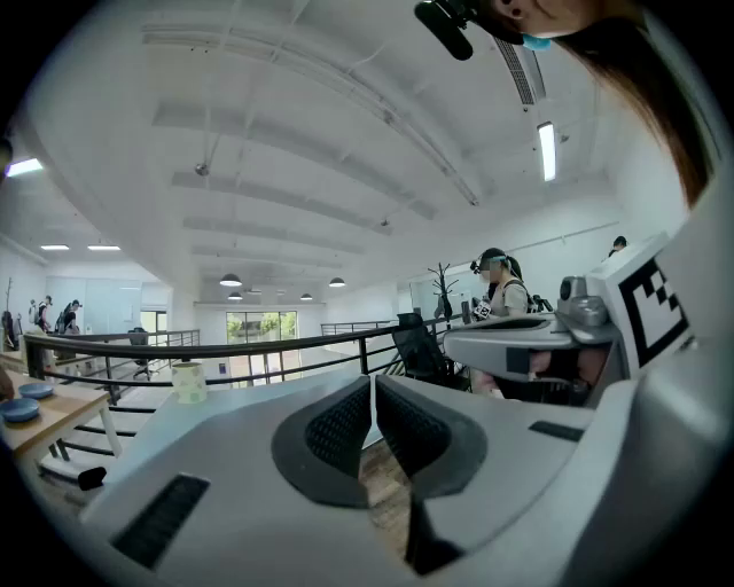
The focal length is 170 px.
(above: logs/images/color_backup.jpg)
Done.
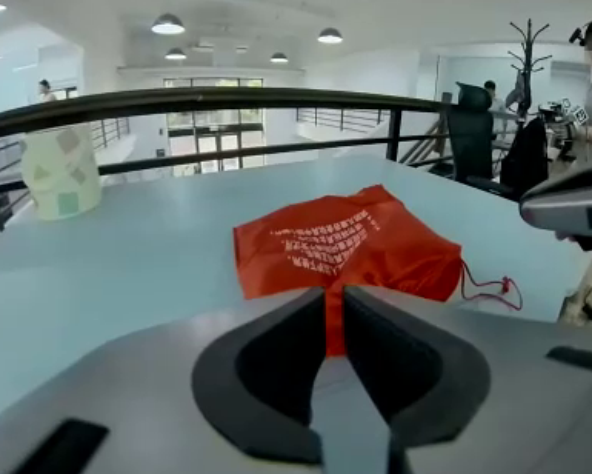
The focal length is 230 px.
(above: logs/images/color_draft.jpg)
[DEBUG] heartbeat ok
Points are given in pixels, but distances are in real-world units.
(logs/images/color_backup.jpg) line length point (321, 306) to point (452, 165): 6.2 meters
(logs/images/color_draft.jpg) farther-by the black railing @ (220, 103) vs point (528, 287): 0.4 meters
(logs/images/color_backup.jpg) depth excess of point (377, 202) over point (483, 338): 3.6 meters
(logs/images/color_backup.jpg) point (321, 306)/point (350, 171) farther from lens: Point (321, 306)
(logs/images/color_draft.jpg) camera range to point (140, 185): 0.6 meters
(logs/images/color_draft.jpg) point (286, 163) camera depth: 0.8 meters
